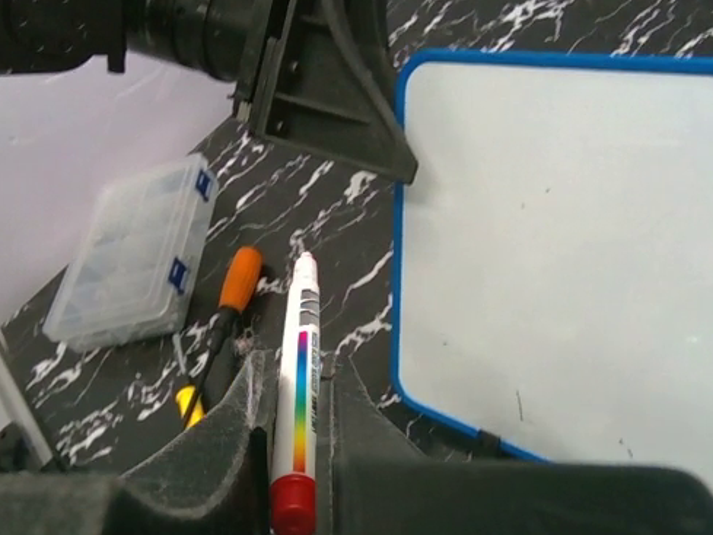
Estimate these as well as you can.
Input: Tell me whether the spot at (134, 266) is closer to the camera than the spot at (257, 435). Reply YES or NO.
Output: NO
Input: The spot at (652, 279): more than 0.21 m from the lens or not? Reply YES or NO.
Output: YES
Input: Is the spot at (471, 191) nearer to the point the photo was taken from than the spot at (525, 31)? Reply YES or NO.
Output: YES
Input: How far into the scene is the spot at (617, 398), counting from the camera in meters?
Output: ~0.316 m
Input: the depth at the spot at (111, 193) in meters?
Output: ~0.679 m
